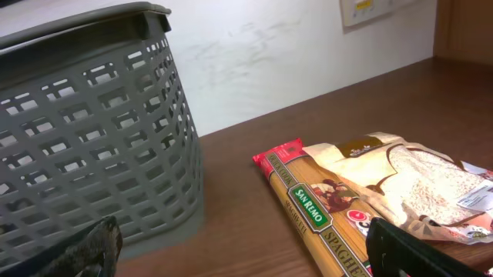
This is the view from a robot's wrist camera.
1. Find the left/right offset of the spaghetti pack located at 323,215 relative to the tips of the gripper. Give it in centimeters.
right by 8 cm
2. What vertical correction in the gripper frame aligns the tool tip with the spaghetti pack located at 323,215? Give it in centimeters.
down by 12 cm
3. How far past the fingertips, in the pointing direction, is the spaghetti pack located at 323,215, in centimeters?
14 cm
